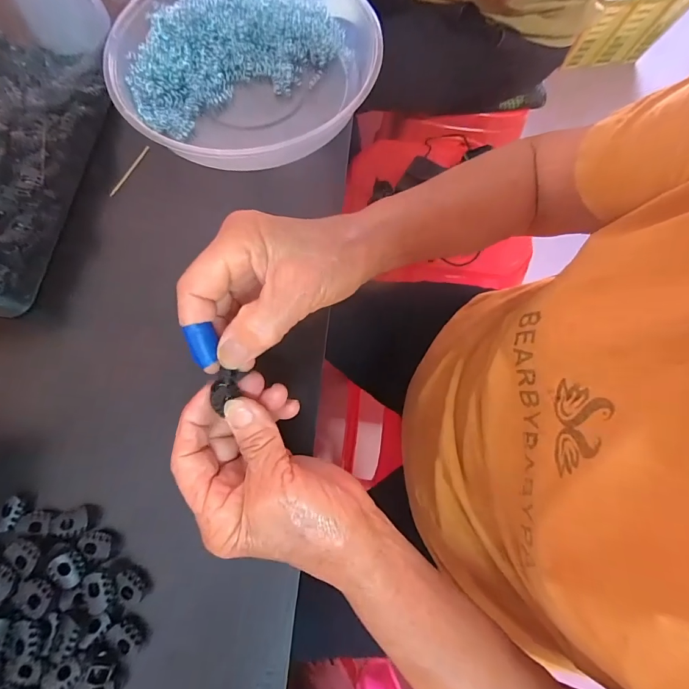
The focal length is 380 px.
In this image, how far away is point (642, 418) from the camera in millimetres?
195

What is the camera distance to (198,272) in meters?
0.18

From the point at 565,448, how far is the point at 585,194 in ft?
0.53

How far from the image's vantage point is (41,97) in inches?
11.56

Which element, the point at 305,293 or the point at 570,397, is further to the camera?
the point at 570,397

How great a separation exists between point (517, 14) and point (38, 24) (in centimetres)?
61.2

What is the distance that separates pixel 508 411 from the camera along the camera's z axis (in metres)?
0.28

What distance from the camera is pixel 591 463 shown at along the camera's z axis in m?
0.21

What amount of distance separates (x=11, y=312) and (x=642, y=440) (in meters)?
0.41

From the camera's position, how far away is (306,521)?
7.33 inches

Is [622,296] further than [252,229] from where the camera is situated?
Yes

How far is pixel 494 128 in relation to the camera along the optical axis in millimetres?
774

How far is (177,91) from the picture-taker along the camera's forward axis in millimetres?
325

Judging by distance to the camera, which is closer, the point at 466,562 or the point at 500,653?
the point at 500,653

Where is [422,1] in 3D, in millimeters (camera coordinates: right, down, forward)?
(125, -559, 597)

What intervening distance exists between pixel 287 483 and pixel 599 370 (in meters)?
0.18

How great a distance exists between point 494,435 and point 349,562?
149 millimetres

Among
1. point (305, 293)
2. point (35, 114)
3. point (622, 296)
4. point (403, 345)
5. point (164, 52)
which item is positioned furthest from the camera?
point (403, 345)

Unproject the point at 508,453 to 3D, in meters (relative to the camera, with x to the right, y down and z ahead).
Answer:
(0.112, 0.075, 0.274)

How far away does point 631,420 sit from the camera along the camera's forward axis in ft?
0.66

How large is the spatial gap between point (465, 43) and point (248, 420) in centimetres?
68.4

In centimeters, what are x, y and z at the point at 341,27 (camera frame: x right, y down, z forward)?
(-0.4, -30.0, 34.2)

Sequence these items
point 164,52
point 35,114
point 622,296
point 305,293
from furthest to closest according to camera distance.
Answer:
point 164,52
point 35,114
point 622,296
point 305,293
